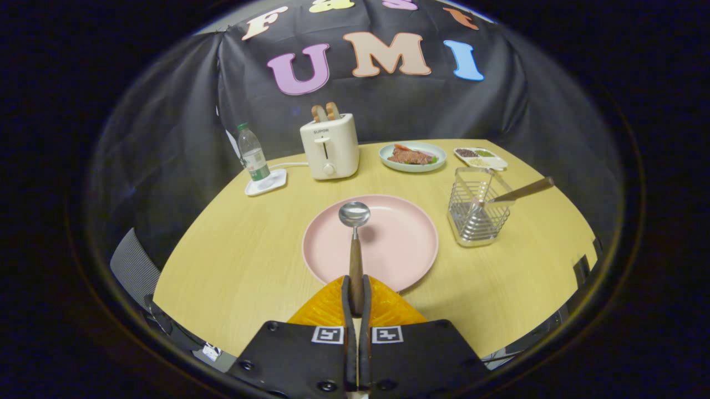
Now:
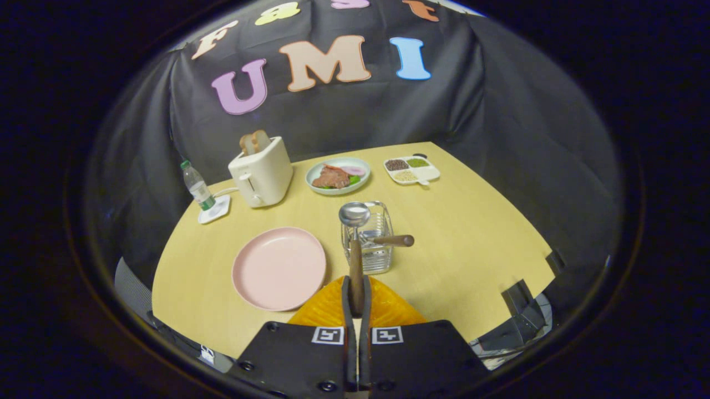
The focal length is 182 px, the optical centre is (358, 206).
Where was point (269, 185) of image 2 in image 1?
[346, 155]
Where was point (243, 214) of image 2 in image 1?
[304, 187]
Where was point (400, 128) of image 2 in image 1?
[459, 123]
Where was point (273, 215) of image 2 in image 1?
[345, 188]
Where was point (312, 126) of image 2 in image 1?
[375, 113]
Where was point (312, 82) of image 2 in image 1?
[376, 70]
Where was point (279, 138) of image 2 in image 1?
[350, 115]
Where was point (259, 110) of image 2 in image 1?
[319, 92]
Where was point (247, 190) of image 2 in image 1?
[318, 158]
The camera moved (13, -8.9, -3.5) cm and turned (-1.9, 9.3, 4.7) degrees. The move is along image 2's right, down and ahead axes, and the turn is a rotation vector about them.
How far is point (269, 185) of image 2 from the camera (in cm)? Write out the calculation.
Match in image 1: (346, 155)
Lens distortion: too large to triangulate
Depth by eye ≈ 45.7 cm
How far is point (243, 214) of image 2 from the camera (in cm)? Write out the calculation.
Match in image 1: (304, 187)
Lens distortion: too large to triangulate
Depth by eye ≈ 48.9 cm
